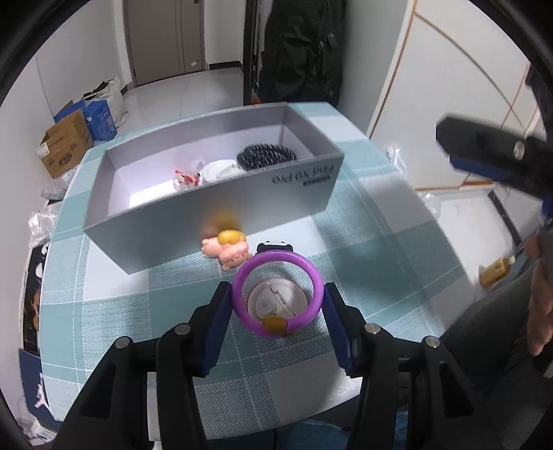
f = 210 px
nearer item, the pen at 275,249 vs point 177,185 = Pen not visible
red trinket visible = YES
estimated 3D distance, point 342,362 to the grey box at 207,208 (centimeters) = 11.0
